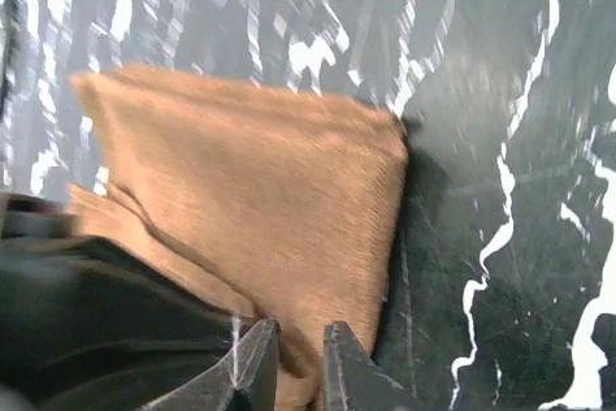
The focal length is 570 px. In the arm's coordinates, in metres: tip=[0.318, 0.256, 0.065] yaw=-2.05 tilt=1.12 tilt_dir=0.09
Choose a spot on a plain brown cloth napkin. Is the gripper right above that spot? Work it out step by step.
Plain brown cloth napkin: at (250, 202)
Going straight down, the gripper lands at: (421, 317)
Offset right in the picture ≈ -0.074 m
Offset up in the picture ≈ 0.043 m
Picture right, in the arm's axes = (cos(yaw), sin(yaw)) = (cos(-2.05), sin(-2.05)) = (-0.461, -0.887)
Picture up, in the arm's axes = (-sin(yaw), cos(yaw)) = (0.887, -0.461)
Move = offset right * picture right + offset up * picture up = -0.074 * (-0.461, -0.887) + 0.043 * (0.887, -0.461) = (0.072, 0.046) m
New position = tip + move = (0.318, 0.256) + (0.072, 0.046) = (0.390, 0.302) m
Distance to move = sqrt(0.072^2 + 0.046^2) = 0.085 m
Lined up (within 0.02 m)? 0.085 >= 0.02, so no
